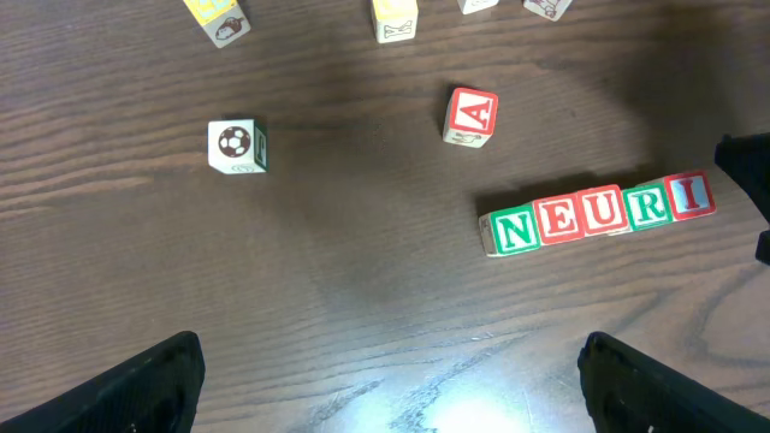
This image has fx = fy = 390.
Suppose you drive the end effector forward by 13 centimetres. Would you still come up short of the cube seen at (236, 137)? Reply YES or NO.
YES.
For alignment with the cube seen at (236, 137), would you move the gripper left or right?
Left.
